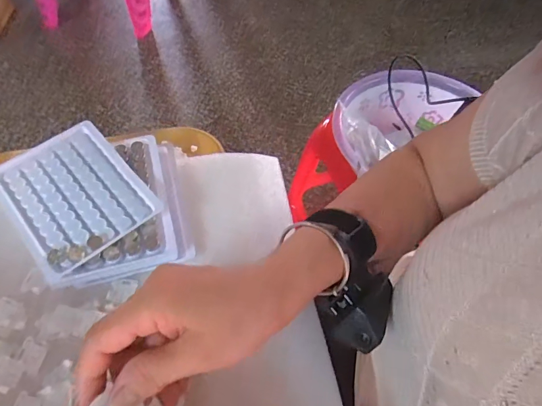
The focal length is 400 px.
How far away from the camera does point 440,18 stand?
1784 mm

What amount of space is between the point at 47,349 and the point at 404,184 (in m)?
0.311

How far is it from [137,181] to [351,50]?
5.127ft

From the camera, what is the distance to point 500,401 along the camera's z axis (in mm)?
207

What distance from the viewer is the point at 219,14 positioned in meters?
1.860

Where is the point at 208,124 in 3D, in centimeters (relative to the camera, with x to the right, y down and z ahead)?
(-22.5, -28.4, 140.6)

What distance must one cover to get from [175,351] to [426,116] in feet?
2.322

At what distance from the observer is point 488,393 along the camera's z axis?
0.212 meters

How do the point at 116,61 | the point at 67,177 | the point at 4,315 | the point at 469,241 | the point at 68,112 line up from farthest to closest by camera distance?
1. the point at 116,61
2. the point at 68,112
3. the point at 67,177
4. the point at 4,315
5. the point at 469,241

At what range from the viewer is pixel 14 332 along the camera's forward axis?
30.4cm

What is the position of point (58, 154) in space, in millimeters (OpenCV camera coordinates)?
(-191, -45, 357)

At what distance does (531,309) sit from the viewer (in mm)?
199

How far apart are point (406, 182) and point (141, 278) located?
0.792 feet

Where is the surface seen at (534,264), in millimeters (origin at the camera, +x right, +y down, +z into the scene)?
(134, 31, 202)

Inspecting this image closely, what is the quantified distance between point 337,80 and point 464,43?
0.676 m

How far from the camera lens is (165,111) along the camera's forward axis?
1441mm

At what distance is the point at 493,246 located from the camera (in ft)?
0.730

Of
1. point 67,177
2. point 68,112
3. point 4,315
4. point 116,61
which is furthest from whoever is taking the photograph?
point 116,61

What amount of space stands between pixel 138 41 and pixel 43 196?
4.992 feet

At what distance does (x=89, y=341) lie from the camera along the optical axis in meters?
0.224

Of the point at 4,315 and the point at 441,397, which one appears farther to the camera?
the point at 4,315

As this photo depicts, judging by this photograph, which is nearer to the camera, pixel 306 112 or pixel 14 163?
pixel 14 163

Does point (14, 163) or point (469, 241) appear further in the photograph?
point (14, 163)
